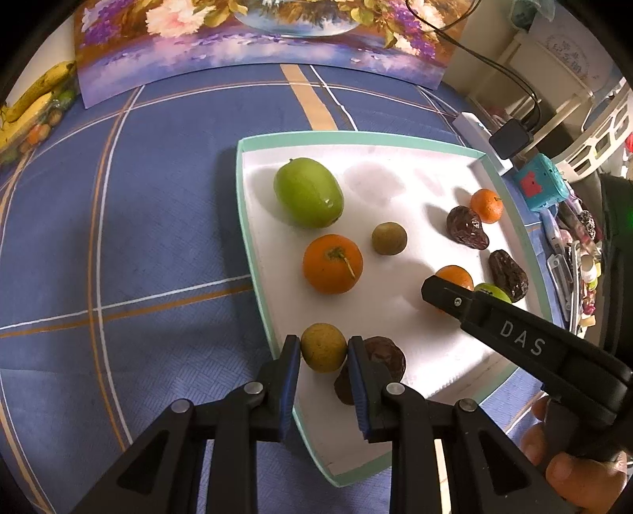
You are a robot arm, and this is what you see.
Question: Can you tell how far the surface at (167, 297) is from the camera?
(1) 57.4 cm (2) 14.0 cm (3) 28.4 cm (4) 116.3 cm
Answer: (2) 14.0 cm

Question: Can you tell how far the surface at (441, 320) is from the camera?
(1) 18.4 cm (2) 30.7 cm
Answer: (1) 18.4 cm

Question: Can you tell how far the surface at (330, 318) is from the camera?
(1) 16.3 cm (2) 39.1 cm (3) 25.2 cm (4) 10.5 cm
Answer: (1) 16.3 cm

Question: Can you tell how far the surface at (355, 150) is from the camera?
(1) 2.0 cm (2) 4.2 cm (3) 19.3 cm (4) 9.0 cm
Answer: (3) 19.3 cm

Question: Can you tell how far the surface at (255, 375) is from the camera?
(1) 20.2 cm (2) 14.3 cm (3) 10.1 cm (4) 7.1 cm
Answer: (2) 14.3 cm

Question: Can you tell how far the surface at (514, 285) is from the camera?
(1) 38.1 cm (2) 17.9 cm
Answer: (2) 17.9 cm

